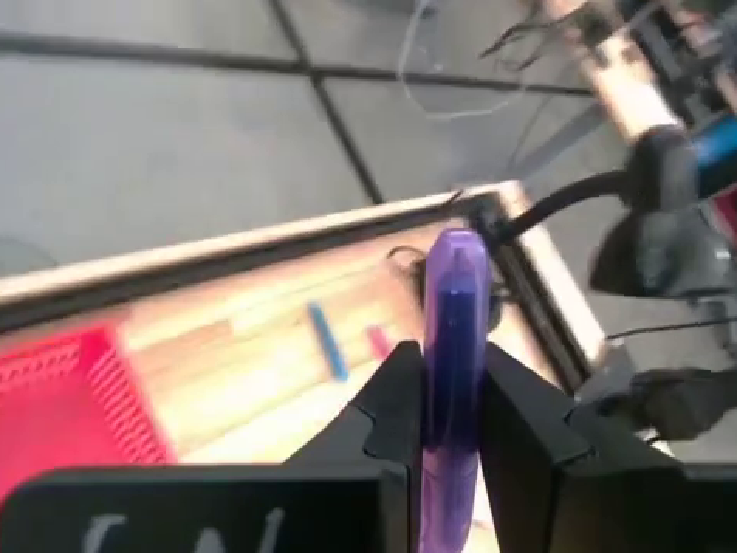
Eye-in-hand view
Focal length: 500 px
Question: Which is closest to the camera between pixel (61,175) and pixel (482,367)? Use a full sentence.
Answer: From the camera's viewpoint, the closer of pixel (61,175) and pixel (482,367) is pixel (482,367).

Question: Compare the depth of pixel (8,33) and pixel (214,28); which is closer to the camera? Use a full sentence.
Answer: Looking at pixel (8,33) and pixel (214,28), the camera sits closer to pixel (8,33).

Question: Depth to pixel (85,96), please. In meters, please. A rough figure will do. Tell me briefly.
Answer: The camera is separated from pixel (85,96) by 1.4 m.

Question: Depth to pixel (609,107), please. In meters, please. A rough figure will do. Use a full sentence.
Answer: As far as I can tell, pixel (609,107) is 1.6 m from the camera.

Question: Checking: how far is pixel (146,129) from my camera right now in meters? A rough figure will do. Use a full sentence.
Answer: Seen from the camera, pixel (146,129) lies at a depth of 1.5 m.

